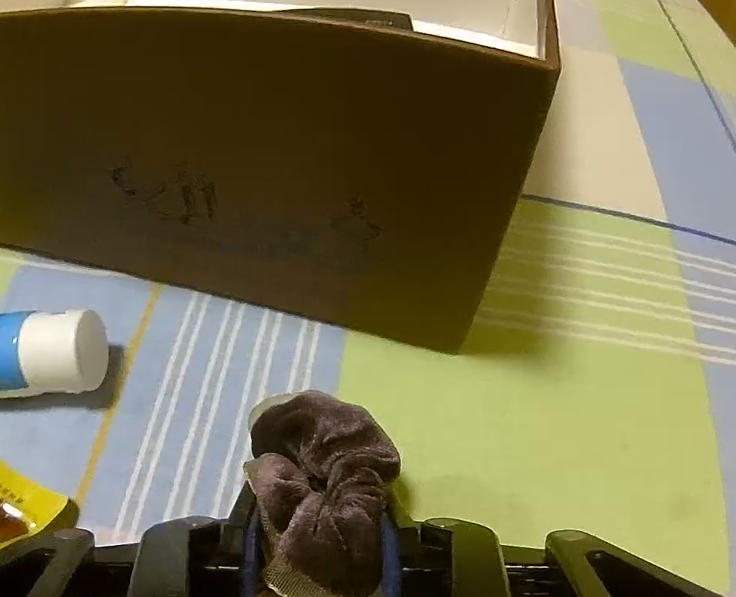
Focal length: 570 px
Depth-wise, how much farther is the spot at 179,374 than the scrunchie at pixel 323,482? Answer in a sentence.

From the camera, the spot at 179,374 is more distant than the scrunchie at pixel 323,482 by 0.067 m.

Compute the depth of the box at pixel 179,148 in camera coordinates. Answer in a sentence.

The camera is separated from the box at pixel 179,148 by 0.149 m.

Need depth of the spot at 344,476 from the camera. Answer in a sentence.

In camera coordinates, the spot at 344,476 has a depth of 0.115 m.

